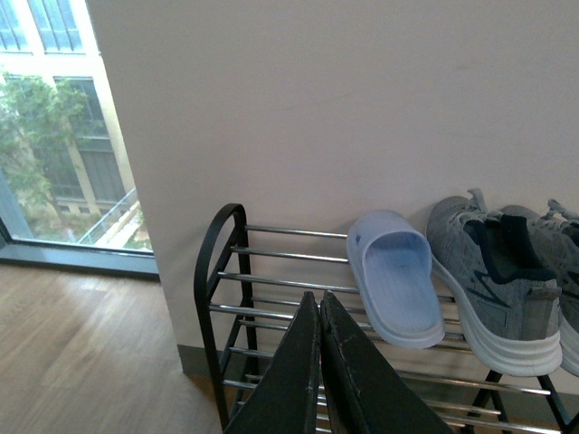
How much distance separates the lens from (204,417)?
2.679 ft

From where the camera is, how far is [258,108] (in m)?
0.516

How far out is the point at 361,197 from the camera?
0.557 metres

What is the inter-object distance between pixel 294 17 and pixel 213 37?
0.112 m

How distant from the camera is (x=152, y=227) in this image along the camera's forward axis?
2.142 feet

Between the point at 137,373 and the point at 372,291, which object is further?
the point at 137,373

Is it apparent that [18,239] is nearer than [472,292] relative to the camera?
No

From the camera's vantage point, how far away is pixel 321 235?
0.576 meters

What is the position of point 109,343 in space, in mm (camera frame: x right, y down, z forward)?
(-501, 339, 991)

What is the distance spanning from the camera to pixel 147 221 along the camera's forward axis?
2.124ft

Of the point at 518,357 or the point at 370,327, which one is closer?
the point at 518,357

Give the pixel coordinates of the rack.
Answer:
(289, 284)

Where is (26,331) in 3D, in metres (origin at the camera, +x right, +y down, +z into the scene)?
(-0.760, 0.319, 1.031)

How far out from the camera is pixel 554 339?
0.323m

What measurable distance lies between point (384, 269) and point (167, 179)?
375mm

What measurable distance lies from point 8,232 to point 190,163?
3.934 ft

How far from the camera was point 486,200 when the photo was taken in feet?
1.748

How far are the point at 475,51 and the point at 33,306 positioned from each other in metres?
1.312
